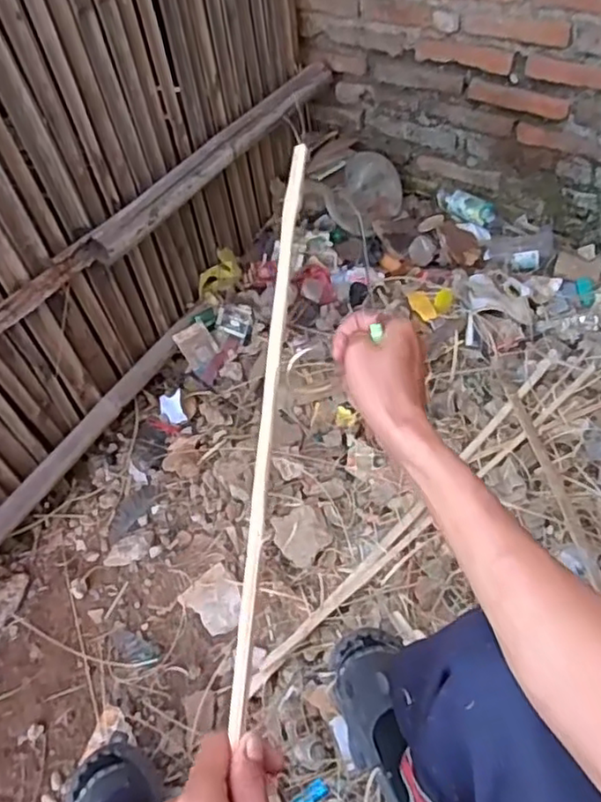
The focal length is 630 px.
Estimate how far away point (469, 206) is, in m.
1.488
